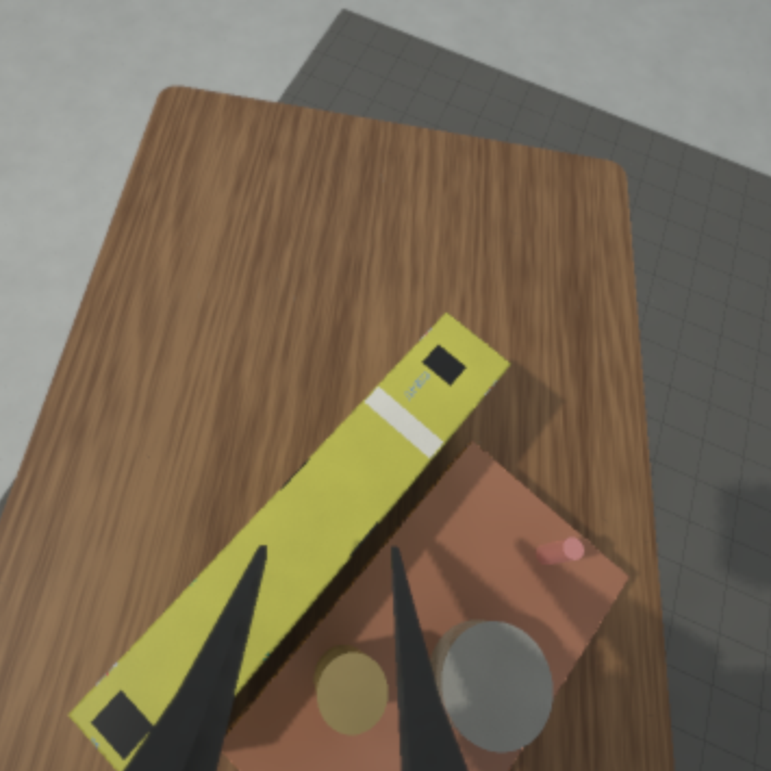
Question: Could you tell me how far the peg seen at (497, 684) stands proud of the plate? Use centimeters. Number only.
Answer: 2.6

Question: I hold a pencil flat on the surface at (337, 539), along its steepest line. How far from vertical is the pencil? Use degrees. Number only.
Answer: 90

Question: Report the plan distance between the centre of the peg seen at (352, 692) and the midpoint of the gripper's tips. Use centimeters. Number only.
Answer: 4.3

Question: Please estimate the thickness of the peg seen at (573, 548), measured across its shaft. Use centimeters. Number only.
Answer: 0.9

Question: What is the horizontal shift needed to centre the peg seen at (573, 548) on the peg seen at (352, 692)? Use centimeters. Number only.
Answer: 10.5

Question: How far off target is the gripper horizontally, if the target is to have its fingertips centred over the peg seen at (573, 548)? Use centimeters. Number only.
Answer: 10.4

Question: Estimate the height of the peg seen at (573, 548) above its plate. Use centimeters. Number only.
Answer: 3.2

